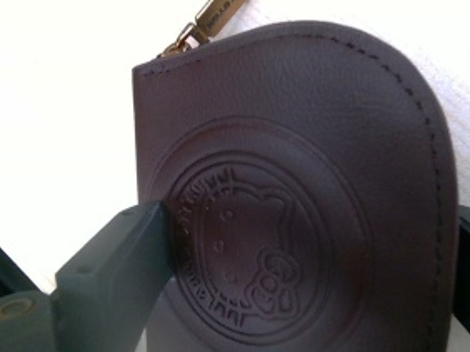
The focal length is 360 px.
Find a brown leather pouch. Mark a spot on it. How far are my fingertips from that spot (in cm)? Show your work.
Where the fingertips would meet: pixel (291, 221), depth ~ 11.2 cm
Brown leather pouch: pixel (295, 164), depth ~ 8.2 cm
Forward = object depth - fingertip depth = 8.2 - 11.2 = -3.0 cm
Right of the fingertips ~ -0.1 cm
Down from the fingertips ~ -1.5 cm
Straight-line distance = sqrt(forward**2 + right**2 + down**2) = sqrt((-3.0)**2 + (-0.1)**2 + (-1.5)**2) = 3.4 cm
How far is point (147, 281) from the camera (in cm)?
7.9
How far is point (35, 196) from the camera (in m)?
0.152
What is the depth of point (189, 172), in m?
0.092
